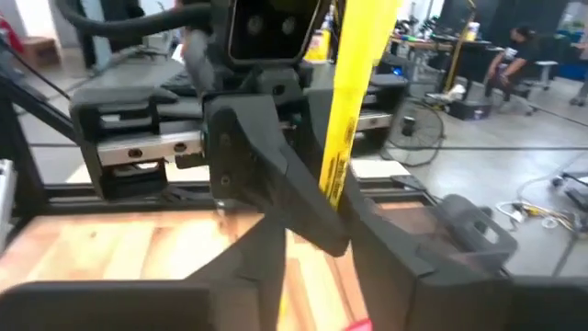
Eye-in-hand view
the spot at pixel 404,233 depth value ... 0.08 meters
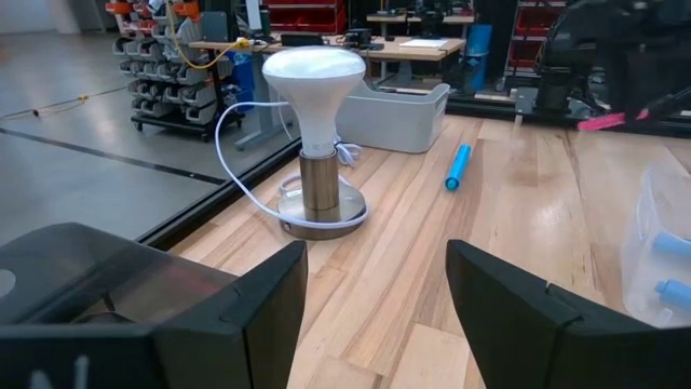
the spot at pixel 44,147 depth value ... 3.00 meters
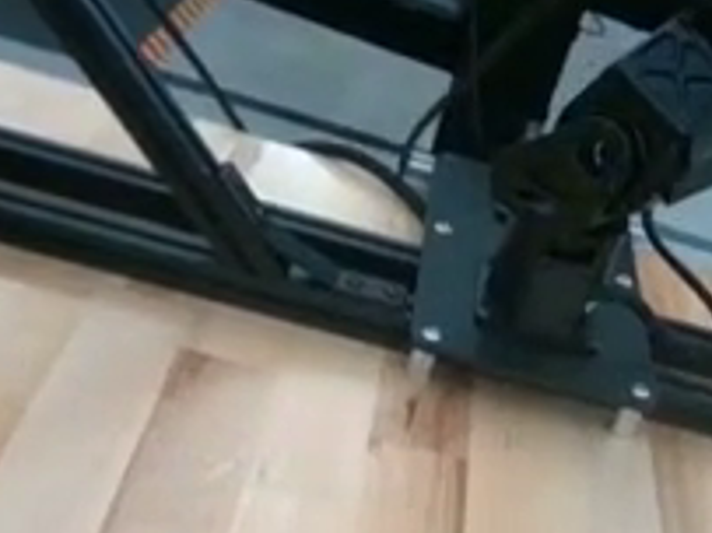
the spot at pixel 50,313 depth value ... 0.53 meters
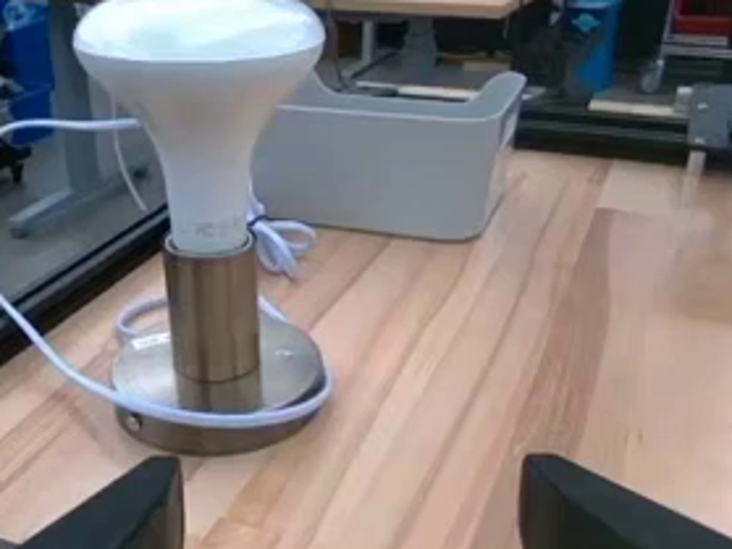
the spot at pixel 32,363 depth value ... 0.42 meters
